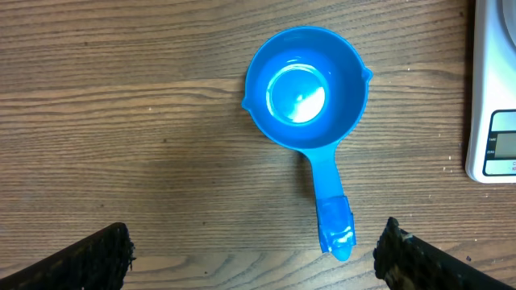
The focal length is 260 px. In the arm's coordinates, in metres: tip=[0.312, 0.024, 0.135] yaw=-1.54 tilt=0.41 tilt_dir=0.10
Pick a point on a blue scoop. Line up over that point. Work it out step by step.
Blue scoop: at (309, 76)
Spot straight below the gripper: (262, 174)
Error right in the picture: about 0.039 m
Error up in the picture: about 0.086 m
Picture right, in the arm's axes = (cos(yaw), sin(yaw)) = (cos(-1.54), sin(-1.54)) = (0.031, -1.000)
Picture up, in the arm's axes = (-sin(yaw), cos(yaw)) = (1.000, 0.031)
Move = error right * picture right + error up * picture up = 0.039 * (0.031, -1.000) + 0.086 * (1.000, 0.031) = (0.087, -0.036) m
New position = tip + move = (0.312, 0.024) + (0.087, -0.036) = (0.399, -0.012) m
Length of the move = sqrt(0.087^2 + (-0.036)^2) = 0.094 m
Lined up before moving (within 0.02 m)? 0.094 >= 0.02, so no
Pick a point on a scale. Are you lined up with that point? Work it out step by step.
Scale: at (492, 149)
Spot straight below the gripper: (262, 174)
Error right in the picture: about 0.190 m
Error up in the picture: about 0.026 m
Picture right, in the arm's axes = (cos(yaw), sin(yaw)) = (cos(-1.54), sin(-1.54)) = (0.031, -1.000)
Picture up, in the arm's axes = (-sin(yaw), cos(yaw)) = (1.000, 0.031)
Move = error right * picture right + error up * picture up = 0.190 * (0.031, -1.000) + 0.026 * (1.000, 0.031) = (0.032, -0.189) m
New position = tip + move = (0.312, 0.024) + (0.032, -0.189) = (0.344, -0.165) m
Length of the move = sqrt(0.032^2 + (-0.189)^2) = 0.192 m
Lined up (within 0.02 m)? 0.192 >= 0.02, so no
